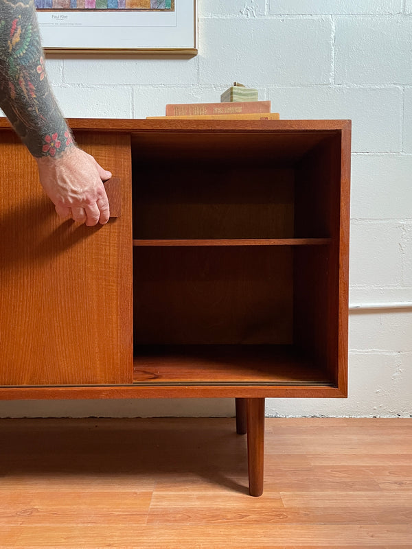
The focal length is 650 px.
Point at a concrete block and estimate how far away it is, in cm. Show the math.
Pixel: (130, 71)
Opposite edges: (63, 71), (196, 71)
Size in the image = 196 - 63 = 133 px
Real size ≈ 36.5 cm
Distance = focal length · real size / size in the image = 650 · 36.5 / 133 = 178.4 cm
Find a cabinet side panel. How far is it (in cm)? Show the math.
Pixel: (323, 258)
Opposite edges: (321, 143), (331, 379)
Size in the image = √((331 - 321)² + (379 - 143)²) = 236 px
Real size ≈ 53.9 cm
Distance = focal length · real size / size in the image = 650 · 53.9 / 236 = 148.5 cm
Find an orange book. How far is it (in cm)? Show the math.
Pixel: (223, 117)
Opposite edges: (147, 118), (278, 117)
Size in the image = √((278 - 147)² + (118 - 117)²) = 131 px
Real size ≈ 27.6 cm
Distance = focal length · real size / size in the image = 650 · 27.6 / 131 = 136.9 cm
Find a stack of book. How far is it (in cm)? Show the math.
Pixel: (224, 108)
Opposite edges: (147, 117), (270, 104)
Size in the image = √((270 - 147)² + (117 - 104)²) = 124 px
Real size ≈ 26.6 cm
Distance = focal length · real size / size in the image = 650 · 26.6 / 124 = 139.4 cm
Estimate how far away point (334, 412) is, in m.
1.837
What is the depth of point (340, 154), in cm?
131.7
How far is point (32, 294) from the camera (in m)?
1.324
